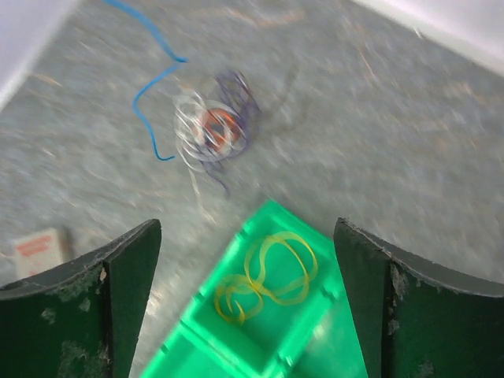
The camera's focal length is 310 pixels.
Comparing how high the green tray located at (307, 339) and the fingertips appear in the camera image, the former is lower.
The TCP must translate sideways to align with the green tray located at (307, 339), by 0.065 m right.
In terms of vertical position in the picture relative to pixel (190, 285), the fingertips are further up.
